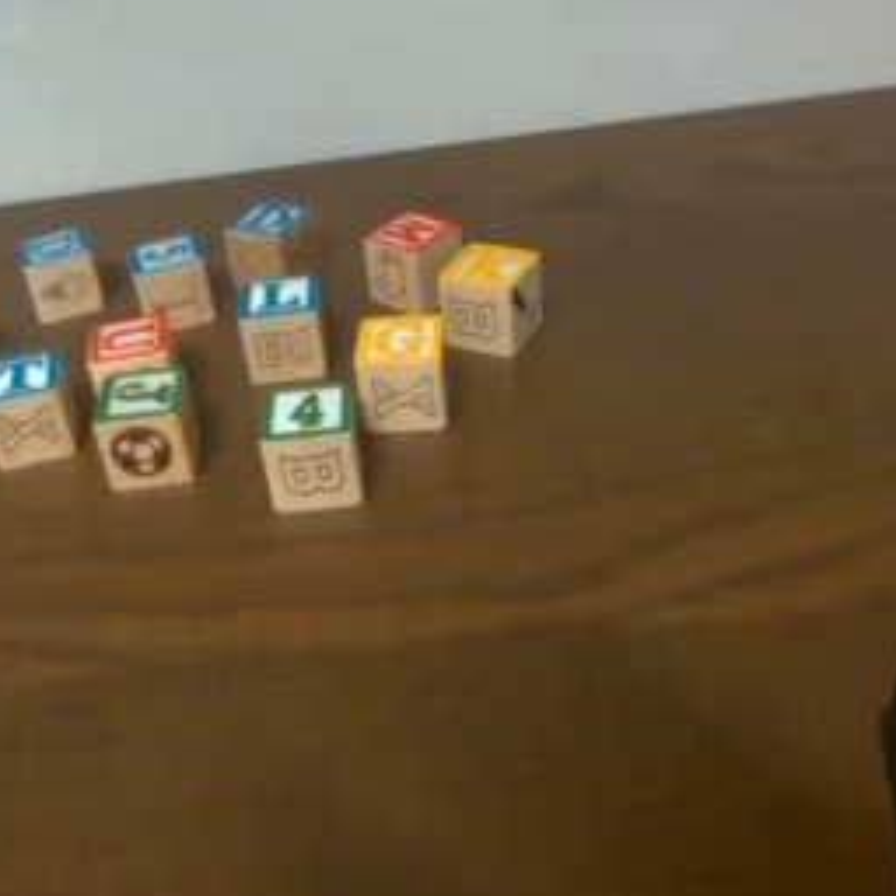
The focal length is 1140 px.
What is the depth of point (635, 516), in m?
0.352
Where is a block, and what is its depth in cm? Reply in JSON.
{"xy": [313, 463], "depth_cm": 36.8}
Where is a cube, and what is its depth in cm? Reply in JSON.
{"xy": [491, 278], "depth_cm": 42.4}
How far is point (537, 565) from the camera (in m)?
0.341
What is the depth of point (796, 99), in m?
0.595
